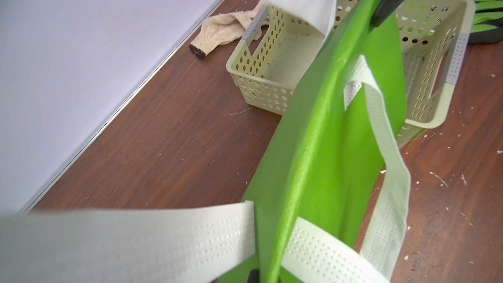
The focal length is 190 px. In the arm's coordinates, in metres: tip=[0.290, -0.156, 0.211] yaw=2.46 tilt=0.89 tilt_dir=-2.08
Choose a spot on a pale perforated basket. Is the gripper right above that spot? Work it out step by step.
Pale perforated basket: pixel (434, 17)
Where the gripper would land: (287, 259)
Offset right in the picture ≈ 0.249 m
Offset up in the picture ≈ 0.317 m
Picture right, in the arm's axes = (cos(yaw), sin(yaw)) = (cos(2.46), sin(2.46)) = (-0.777, 0.630)
Picture up, in the arm's axes = (-sin(yaw), cos(yaw)) = (-0.630, -0.777)
Move = offset right × picture right + offset up × picture up = 0.249 × (-0.777, 0.630) + 0.317 × (-0.630, -0.777) = (-0.393, -0.089) m
Target = tip + move = (0.290, -0.156) + (-0.393, -0.089) = (-0.103, -0.245) m
Distance to move = √((-0.393)² + (-0.089)²) = 0.403 m
Lined up (within 0.02 m)? 0.403 ≥ 0.02, so no
